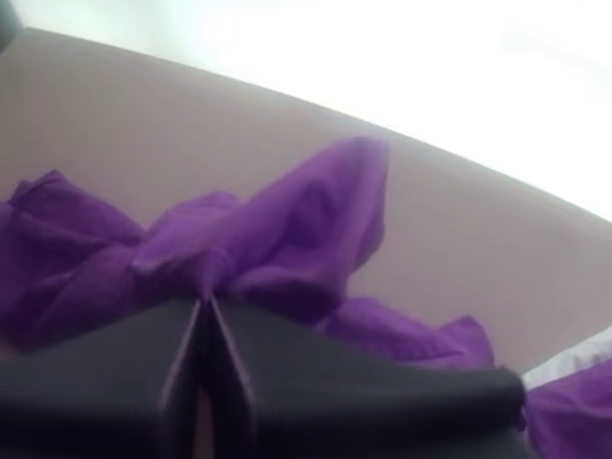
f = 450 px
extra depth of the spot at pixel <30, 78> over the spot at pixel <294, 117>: 10.5 centimetres
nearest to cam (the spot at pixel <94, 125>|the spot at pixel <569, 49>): The spot at pixel <569, 49>
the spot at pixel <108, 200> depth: 46.9 centimetres
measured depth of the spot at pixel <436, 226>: 41.6 centimetres
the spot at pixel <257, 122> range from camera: 49.3 centimetres
